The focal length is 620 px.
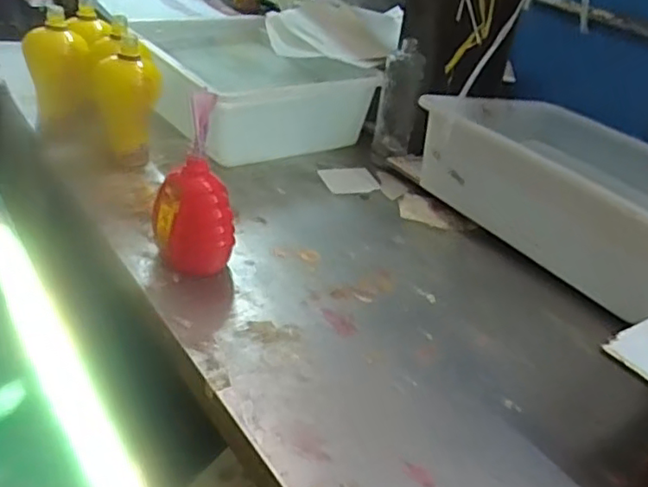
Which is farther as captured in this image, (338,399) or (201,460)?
(201,460)

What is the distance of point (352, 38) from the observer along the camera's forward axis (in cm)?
138.3

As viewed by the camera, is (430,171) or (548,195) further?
(430,171)

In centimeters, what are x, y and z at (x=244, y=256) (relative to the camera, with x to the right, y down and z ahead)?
(-11.5, 1.9, 89.9)

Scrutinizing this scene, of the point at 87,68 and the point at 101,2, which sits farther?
the point at 101,2

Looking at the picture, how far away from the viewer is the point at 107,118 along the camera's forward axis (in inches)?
41.73

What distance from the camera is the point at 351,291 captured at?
85.0cm

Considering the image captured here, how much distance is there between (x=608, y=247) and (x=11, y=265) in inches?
27.44

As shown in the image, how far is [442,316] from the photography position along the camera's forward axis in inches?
33.07

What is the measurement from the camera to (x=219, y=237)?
81.2 cm

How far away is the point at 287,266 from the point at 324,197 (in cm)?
23.9

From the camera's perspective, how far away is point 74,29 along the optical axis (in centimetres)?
115.2

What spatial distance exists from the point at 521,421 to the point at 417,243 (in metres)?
0.38

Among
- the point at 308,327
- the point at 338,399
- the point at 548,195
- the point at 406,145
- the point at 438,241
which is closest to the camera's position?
the point at 338,399

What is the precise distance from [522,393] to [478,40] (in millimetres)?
559

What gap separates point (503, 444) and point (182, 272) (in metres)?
0.45

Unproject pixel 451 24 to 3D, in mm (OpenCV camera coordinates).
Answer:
(214, -367, 1044)

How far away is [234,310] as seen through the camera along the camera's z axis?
791mm

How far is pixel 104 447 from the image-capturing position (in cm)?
42.5

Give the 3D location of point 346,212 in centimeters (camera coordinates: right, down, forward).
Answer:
(3.9, -5.3, 106.1)

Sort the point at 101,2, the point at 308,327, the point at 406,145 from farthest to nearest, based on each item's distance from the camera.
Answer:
the point at 101,2, the point at 406,145, the point at 308,327

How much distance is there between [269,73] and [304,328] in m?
0.82

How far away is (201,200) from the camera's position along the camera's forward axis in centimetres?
80.4
